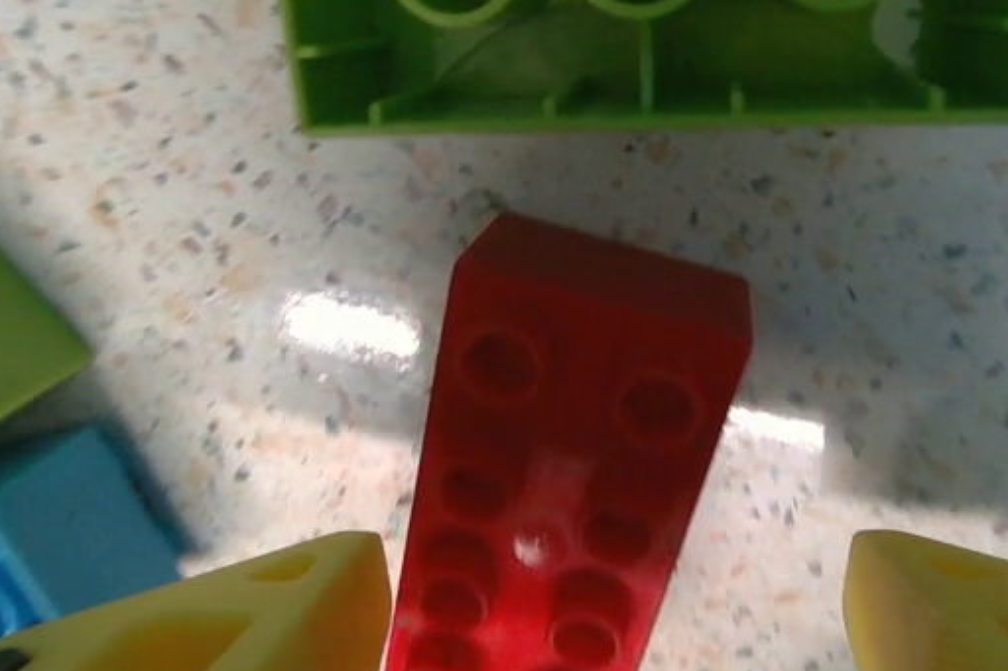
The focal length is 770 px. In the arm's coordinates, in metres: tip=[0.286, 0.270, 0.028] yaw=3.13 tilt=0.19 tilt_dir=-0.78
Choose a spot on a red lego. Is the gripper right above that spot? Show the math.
Red lego: pixel (571, 492)
Where the gripper would land: (614, 569)
Error right in the picture ≈ -0.004 m
Error up in the picture ≈ 0.013 m
Picture right, in the arm's axes = (cos(yaw), sin(yaw)) = (cos(3.13), sin(3.13)) = (-1.000, 0.012)
Picture up, in the arm's axes = (-sin(yaw), cos(yaw)) = (-0.012, -1.000)
Move = error right × picture right + error up × picture up = -0.004 × (-1.000, 0.012) + 0.013 × (-0.012, -1.000) = (0.004, -0.013) m
New position = tip + move = (0.286, 0.270) + (0.004, -0.013) = (0.290, 0.257) m
Length of the move = √(0.004² + (-0.013)²) = 0.014 m
Lined up (within 0.02 m)? 0.014 < 0.02, so yes
